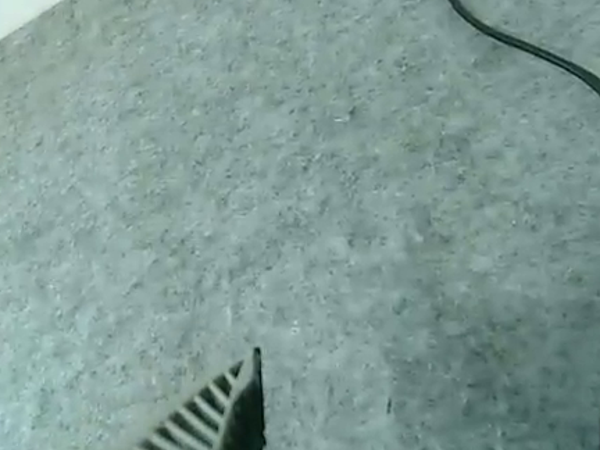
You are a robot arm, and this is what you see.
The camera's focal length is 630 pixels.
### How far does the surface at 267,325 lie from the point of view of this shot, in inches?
9.6 in, roughly.

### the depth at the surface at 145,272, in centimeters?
The depth is 28.4 cm.

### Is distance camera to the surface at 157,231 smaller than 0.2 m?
nope

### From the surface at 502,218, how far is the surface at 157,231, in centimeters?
I'd say 15.6 cm.

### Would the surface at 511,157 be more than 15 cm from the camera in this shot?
yep

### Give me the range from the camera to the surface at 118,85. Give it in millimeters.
Maybe 361 mm.

